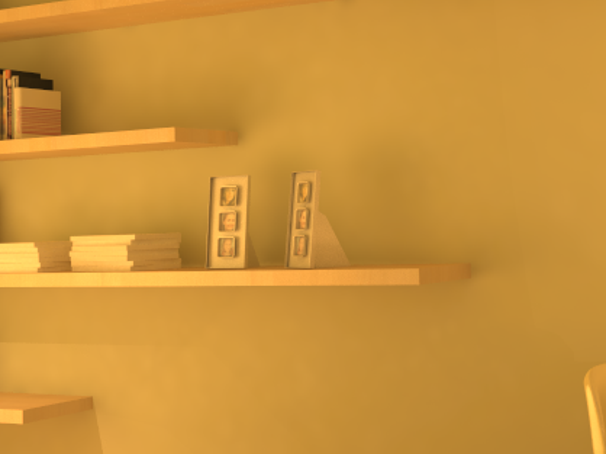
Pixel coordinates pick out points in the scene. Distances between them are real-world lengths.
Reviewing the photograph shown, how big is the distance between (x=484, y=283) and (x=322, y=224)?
1.55 ft

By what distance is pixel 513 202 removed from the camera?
3.39m

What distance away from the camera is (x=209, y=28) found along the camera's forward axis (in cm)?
392

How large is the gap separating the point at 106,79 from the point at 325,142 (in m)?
0.85

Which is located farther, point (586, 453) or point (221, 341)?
point (221, 341)

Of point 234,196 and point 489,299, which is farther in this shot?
point 234,196

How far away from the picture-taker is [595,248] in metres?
3.27

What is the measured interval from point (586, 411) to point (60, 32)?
2074mm

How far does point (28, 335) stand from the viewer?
433 cm

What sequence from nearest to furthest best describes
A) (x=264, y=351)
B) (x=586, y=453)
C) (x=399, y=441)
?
(x=586, y=453) < (x=399, y=441) < (x=264, y=351)

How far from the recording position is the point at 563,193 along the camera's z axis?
3311 millimetres

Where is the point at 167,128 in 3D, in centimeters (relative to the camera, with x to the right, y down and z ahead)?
(-38, -28, 363)

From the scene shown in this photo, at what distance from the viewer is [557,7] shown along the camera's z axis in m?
3.31

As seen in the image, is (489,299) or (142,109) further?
(142,109)

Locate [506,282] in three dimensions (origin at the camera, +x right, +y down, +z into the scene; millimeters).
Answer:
(540, 146, 3405)

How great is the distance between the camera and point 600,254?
326 centimetres

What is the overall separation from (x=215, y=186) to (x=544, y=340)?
1045mm

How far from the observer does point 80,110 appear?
4.20 metres

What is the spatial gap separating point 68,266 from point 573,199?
63.2 inches

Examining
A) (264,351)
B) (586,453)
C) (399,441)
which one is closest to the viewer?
(586,453)

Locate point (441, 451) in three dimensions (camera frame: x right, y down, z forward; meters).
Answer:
(0.38, 0.60, 3.52)

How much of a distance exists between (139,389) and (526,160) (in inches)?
57.8

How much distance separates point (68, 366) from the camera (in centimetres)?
424
